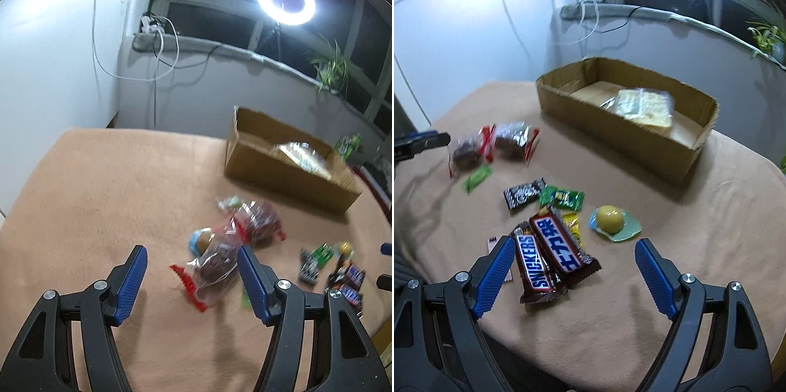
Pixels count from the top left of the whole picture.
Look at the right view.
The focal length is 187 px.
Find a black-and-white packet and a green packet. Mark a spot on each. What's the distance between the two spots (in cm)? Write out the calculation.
Black-and-white packet: at (524, 193), depth ≈ 20.2 cm
Green packet: at (563, 197), depth ≈ 20.2 cm
Gap across the image ≈ 4.4 cm
Depth gap = 20.2 − 20.2 = 0.0 cm
Distance = √(gap across the image² + depth gap²) = √(4.4² + 0.0²) = 4.4 cm
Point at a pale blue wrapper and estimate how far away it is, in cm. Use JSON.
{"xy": [610, 223], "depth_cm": 17.3}
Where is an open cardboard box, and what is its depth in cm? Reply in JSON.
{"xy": [602, 120], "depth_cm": 20.9}
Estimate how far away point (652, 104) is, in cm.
22.8
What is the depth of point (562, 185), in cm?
21.9
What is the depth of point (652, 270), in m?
0.09
